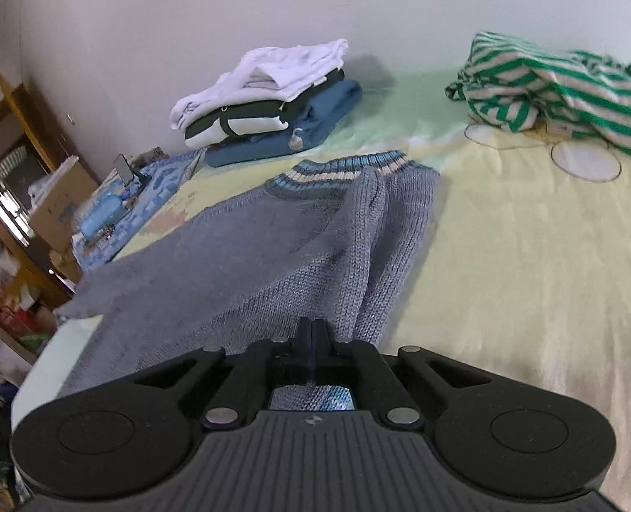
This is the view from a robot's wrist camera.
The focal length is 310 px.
Looking at the bed located at (524,272) and the spot at (335,424), the camera sits closer to the spot at (335,424).
Measured point to point, the spot at (366,300) and the grey-blue knitted sweater located at (250,263) are 11.5cm apart.
The spot at (328,186) sits 25.5cm from the camera.
The image puts the spot at (95,291) at a depth of 34.7cm.
Relative to the camera, the spot at (117,297) sits at a depth of 30.9cm.
For the grey-blue knitted sweater located at (250,263) versus the spot at (366,300), closer to the camera is the spot at (366,300).
The distance between the lens and the spot at (455,275) is 16.5cm.
